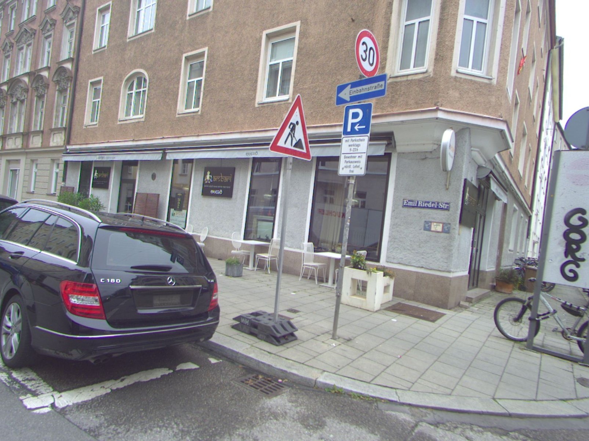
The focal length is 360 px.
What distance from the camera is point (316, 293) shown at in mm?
7596

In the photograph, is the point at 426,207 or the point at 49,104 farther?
the point at 49,104

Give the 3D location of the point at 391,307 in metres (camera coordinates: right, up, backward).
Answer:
(1.89, -1.63, -7.04)

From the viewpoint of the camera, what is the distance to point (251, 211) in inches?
436

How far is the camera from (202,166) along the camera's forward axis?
478 inches

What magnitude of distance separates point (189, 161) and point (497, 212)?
10.5 m

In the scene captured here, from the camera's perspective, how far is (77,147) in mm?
17054

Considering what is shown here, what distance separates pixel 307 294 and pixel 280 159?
458 cm

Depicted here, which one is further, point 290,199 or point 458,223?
point 290,199

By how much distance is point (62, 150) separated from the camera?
18.3 meters

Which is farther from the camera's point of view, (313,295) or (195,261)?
(313,295)

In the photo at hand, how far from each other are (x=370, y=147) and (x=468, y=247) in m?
5.12

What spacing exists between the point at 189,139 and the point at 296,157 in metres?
8.79

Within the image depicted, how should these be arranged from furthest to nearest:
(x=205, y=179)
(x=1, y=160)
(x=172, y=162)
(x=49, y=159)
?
(x=1, y=160)
(x=49, y=159)
(x=172, y=162)
(x=205, y=179)

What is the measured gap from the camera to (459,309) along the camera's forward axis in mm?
7776

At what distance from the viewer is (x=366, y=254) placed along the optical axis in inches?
327

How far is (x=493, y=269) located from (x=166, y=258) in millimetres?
11313

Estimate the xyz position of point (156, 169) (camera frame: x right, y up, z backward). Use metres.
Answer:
(-5.20, 1.86, -13.67)

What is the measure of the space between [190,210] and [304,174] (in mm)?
4802

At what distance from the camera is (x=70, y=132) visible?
17.9 m

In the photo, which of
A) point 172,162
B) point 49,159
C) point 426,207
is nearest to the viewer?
point 426,207

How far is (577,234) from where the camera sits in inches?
208

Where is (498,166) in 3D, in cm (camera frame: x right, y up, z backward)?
(588, 150, -1058)
